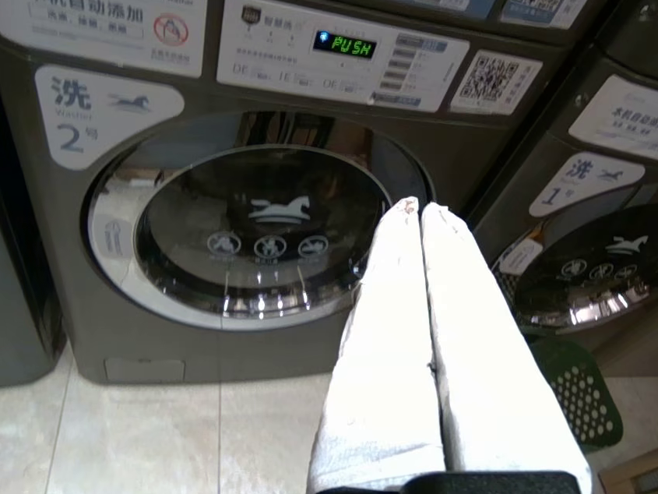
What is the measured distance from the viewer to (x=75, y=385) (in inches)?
46.09

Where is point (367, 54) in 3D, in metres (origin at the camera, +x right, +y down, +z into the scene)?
(0.045, -0.218, 0.580)

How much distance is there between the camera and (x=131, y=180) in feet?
2.304

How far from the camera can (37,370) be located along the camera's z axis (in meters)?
1.127

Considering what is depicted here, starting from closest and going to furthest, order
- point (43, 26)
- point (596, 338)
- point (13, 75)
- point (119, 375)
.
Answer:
1. point (43, 26)
2. point (13, 75)
3. point (119, 375)
4. point (596, 338)

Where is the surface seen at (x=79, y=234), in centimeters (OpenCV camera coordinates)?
(-36.0, -1.9, 77.2)

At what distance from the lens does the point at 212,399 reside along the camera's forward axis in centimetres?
122.5

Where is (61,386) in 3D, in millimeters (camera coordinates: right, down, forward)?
(-584, 306, 1161)

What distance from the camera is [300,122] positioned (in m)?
0.655

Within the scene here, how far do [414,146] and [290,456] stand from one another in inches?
32.27

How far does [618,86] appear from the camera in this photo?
25.98 inches

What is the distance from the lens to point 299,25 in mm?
540

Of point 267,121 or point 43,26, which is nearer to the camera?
point 43,26

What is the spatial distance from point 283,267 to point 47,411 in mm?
638

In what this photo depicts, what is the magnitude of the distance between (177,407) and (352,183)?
732 mm

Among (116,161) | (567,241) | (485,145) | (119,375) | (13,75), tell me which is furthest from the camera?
(119,375)

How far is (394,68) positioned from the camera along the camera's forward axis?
1.966 ft

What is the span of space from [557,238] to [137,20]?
2.475 feet

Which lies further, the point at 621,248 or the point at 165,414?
the point at 165,414

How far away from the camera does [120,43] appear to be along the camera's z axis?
0.540m

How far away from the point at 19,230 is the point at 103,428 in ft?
1.666

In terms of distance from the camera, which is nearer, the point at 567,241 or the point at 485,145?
the point at 485,145

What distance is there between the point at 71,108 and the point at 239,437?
0.844m
